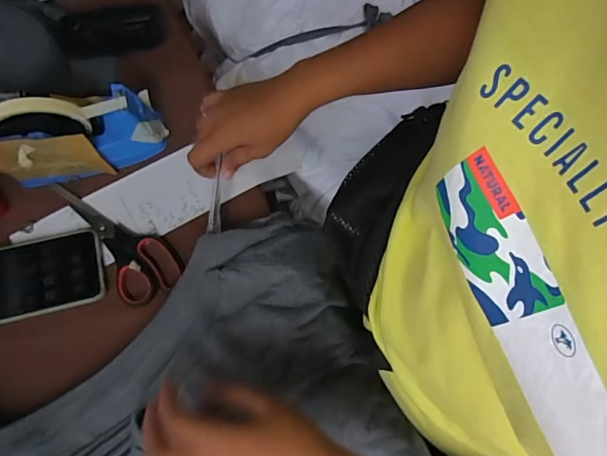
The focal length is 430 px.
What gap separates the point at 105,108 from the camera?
18.17 inches

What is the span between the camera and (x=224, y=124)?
1.359ft

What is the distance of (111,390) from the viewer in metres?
0.44

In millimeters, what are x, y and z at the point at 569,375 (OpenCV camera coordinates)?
(110, 61, 167)

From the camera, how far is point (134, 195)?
506mm

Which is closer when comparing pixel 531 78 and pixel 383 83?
pixel 531 78

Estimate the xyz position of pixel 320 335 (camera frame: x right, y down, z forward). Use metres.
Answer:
(0.018, 0.106, 0.428)

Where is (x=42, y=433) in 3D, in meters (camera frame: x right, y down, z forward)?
(-0.238, 0.190, 0.424)

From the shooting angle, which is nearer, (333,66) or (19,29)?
(333,66)

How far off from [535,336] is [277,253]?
305 mm

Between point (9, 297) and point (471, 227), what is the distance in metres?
0.48

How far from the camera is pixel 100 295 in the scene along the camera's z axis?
48.0cm

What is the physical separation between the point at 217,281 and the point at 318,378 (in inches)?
5.38

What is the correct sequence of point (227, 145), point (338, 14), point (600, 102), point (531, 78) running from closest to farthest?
point (600, 102)
point (531, 78)
point (227, 145)
point (338, 14)

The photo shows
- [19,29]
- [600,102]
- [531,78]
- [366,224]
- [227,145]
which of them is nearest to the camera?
[600,102]

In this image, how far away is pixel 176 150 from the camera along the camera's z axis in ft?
1.69

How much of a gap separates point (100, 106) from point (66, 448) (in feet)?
1.08

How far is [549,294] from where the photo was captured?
175mm

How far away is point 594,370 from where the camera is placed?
0.16 metres

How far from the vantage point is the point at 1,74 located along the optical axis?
0.50 meters

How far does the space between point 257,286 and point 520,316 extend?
29.2cm

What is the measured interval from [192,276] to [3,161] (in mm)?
221

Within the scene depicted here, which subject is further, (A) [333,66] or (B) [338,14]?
(B) [338,14]
